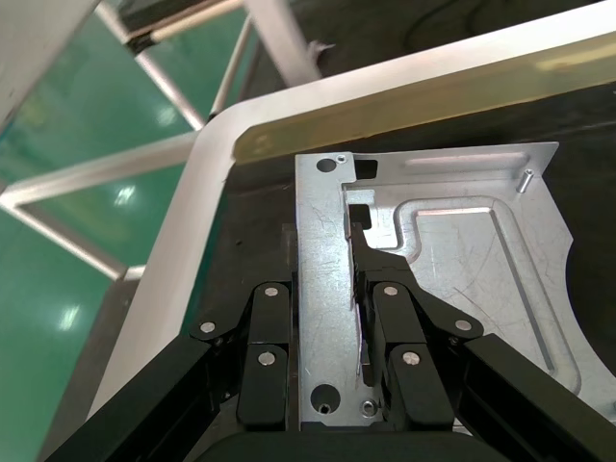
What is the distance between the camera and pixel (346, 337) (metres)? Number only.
0.125
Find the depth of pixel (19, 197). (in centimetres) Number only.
73.2
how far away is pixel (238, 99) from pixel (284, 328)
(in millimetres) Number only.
1137
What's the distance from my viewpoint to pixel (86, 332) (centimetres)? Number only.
95.6
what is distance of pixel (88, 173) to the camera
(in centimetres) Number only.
65.7
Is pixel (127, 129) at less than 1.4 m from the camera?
Yes.
